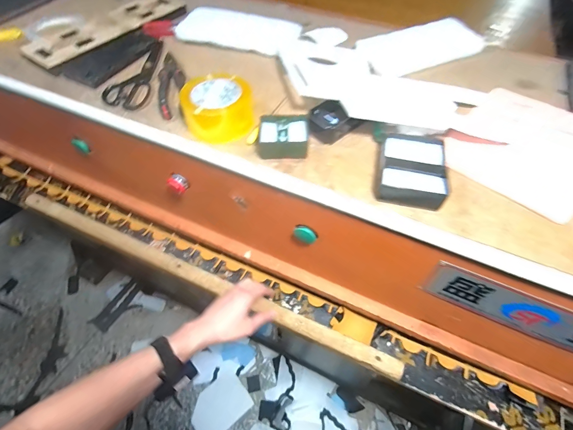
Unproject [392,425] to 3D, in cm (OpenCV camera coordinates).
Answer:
(46.0, 91.7, 133.4)

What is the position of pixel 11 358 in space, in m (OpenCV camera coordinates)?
(-1.302, 0.677, 1.452)

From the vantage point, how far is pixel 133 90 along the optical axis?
0.581 m

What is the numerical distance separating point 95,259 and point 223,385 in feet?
3.254

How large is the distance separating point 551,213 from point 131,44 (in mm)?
827

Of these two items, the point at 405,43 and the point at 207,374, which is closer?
the point at 405,43

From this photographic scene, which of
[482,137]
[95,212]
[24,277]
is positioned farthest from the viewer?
[24,277]

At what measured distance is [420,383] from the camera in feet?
1.972

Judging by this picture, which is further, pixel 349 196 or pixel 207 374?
pixel 207 374

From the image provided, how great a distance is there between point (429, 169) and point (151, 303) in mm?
1592

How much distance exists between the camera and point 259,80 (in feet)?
1.979

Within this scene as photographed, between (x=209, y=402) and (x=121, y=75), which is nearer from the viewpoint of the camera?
(x=121, y=75)

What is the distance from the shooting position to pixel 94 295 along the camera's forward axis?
1.625 m

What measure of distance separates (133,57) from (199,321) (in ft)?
1.812

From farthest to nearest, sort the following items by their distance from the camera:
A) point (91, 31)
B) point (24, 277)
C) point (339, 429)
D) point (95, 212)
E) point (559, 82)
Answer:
point (24, 277) > point (339, 429) > point (95, 212) > point (91, 31) > point (559, 82)

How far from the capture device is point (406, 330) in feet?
1.952

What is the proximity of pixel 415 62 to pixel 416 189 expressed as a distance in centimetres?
39.3

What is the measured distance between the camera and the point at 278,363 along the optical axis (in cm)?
145.3

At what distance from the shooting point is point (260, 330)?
5.021 ft

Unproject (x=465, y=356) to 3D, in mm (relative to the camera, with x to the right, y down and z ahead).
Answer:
(332, 263, 570)

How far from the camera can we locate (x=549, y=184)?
1.457 feet

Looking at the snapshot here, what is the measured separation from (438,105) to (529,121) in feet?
0.538

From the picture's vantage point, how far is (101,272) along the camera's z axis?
1675 millimetres
